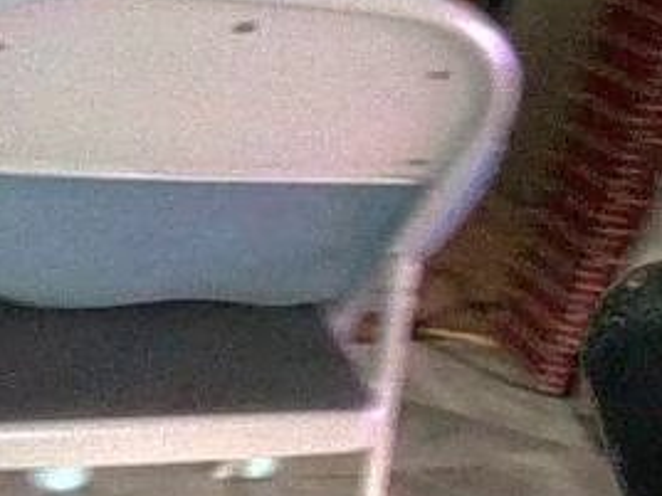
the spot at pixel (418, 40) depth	0.645 metres
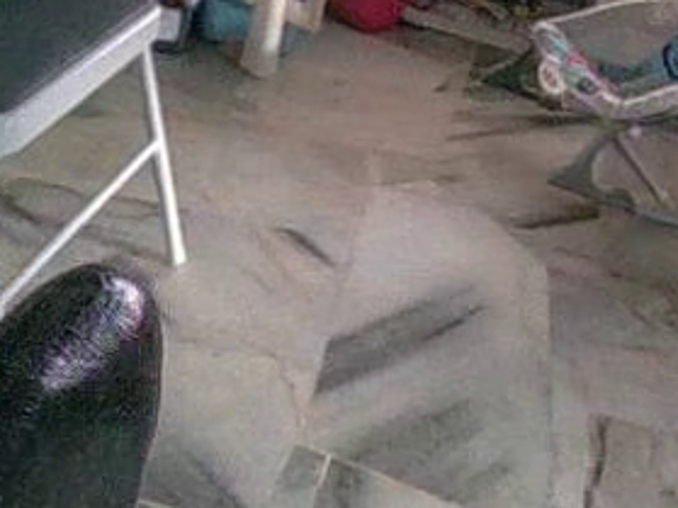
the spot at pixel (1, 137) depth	0.923 metres
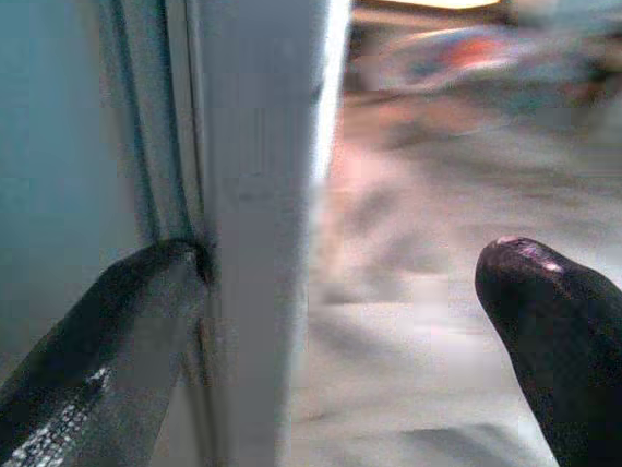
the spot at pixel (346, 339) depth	1.007 metres
